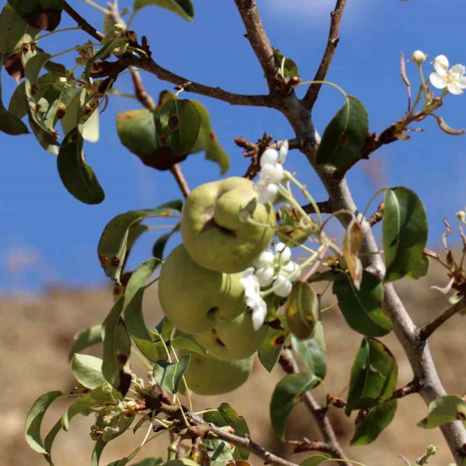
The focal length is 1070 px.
<question>What's the physical length of the green leaf at <403, 232>, in inches?</question>
<answer>The maximum extent of the green leaf at <403, 232> is roughly 2.0 inches.</answer>
<question>Verify: width of the green leaf at <403, 232> > 0.45 inches?</question>
<answer>yes</answer>
<question>Guess the length of the pear fruit cluster at <216, 280>. (Unit: inches)</question>
<answer>Lengthwise, the pear fruit cluster at <216, 280> comes in at around 4.8 inches.</answer>
<question>How far is the thick branch at <271, 456> from where the picture was taken, in inches?</question>
<answer>In camera coordinates, the thick branch at <271, 456> has a depth of 26.4 inches.</answer>
<question>How far apart are the thick branch at <271, 456> and the green leaf at <403, 232> in real space, point to point, in inches?</question>
<answer>The 3D distance between the thick branch at <271, 456> and the green leaf at <403, 232> comes to 6.7 inches.</answer>
